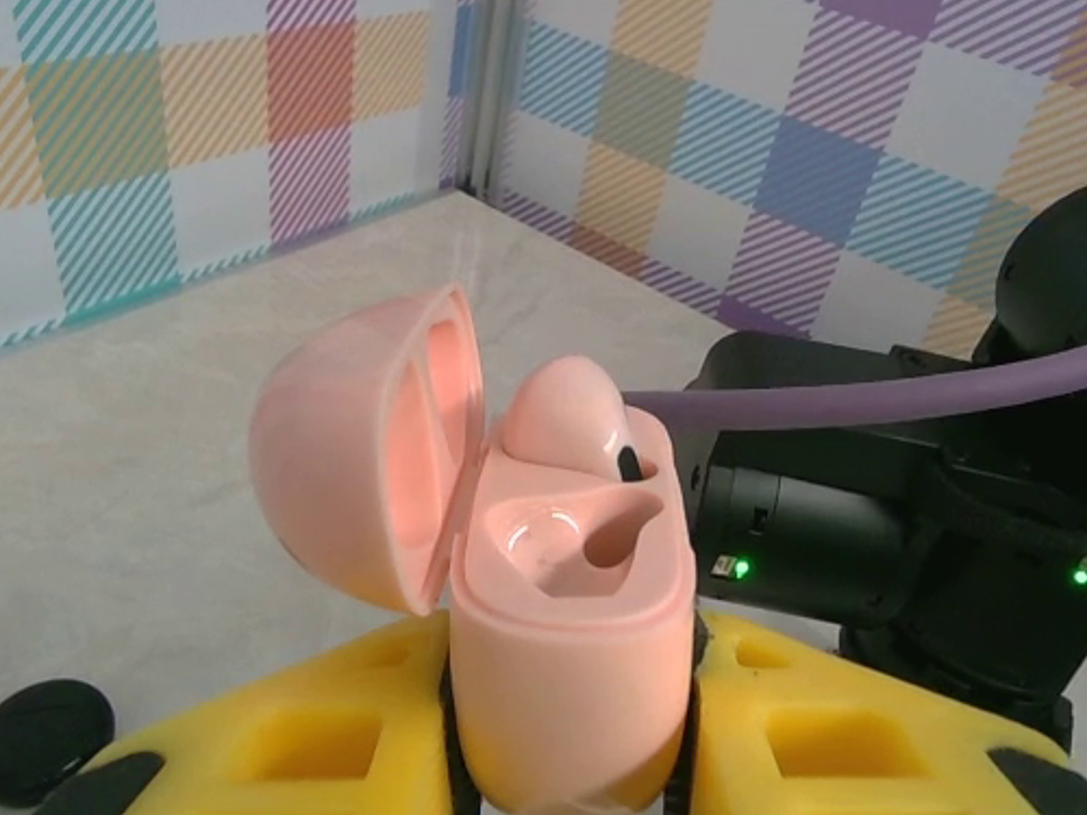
The pink earbud is where the pink charging case near (388, 487) has to end up. Which way does it move, left or right?
right

right or left: where does the pink earbud have to go to get to the lid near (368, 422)?
left

Is the width of the pink earbud greater than 2.8 centimeters?
no

